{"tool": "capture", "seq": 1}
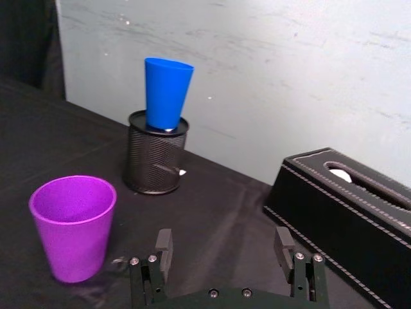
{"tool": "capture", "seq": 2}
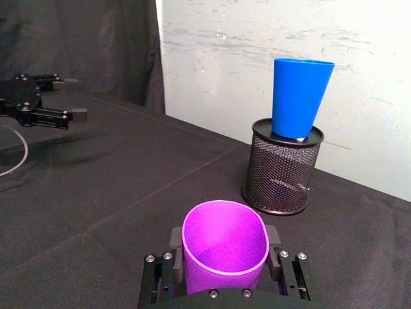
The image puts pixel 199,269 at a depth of 133 millimetres.
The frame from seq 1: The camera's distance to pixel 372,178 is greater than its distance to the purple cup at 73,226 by 174 millimetres.
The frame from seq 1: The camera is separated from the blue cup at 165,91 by 306 millimetres.
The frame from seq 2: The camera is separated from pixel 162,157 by 434 millimetres.
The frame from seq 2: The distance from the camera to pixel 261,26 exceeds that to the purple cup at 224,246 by 515 millimetres.
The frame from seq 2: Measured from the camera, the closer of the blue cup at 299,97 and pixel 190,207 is the blue cup at 299,97.
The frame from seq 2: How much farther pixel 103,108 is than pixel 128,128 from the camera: 119 millimetres.
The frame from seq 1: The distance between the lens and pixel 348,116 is 592 millimetres.
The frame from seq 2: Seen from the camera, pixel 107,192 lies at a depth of 338 millimetres.
